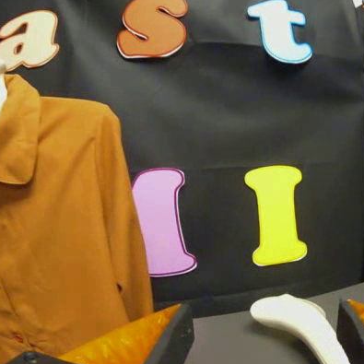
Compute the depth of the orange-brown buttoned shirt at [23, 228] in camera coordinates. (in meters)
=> 0.318m
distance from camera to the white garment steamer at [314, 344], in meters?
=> 0.266m
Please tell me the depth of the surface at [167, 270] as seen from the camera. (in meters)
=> 0.773m
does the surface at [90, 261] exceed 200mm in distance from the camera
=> Yes
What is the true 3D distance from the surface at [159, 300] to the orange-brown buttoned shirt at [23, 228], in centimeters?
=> 55.8cm
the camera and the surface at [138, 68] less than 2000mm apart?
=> Yes
